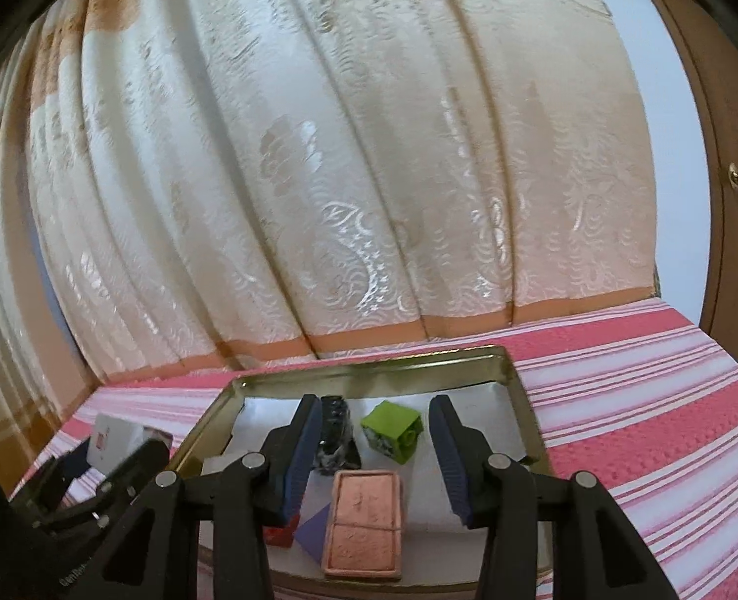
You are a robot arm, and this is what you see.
From the lens, the green brick at (x=392, y=429) is about twenty-one centimetres away.
Depth comparison of the copper-coloured flat box at (x=365, y=523) and the point at (x=305, y=124): the farther is the point at (x=305, y=124).
Between the point at (x=519, y=361) and the tray at (x=514, y=374), the one closer to the camera is the tray at (x=514, y=374).
The point at (x=526, y=239) is at a depth of thirty centimetres.
